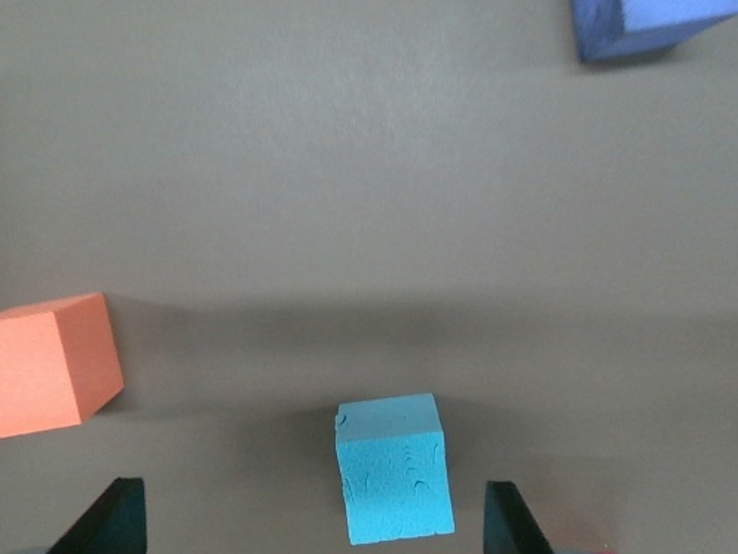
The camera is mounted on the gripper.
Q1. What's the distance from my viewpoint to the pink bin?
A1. I can't see the pink bin here.

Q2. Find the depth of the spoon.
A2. The camera can't see the spoon from here.

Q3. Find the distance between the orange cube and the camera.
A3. It's 293 mm away.

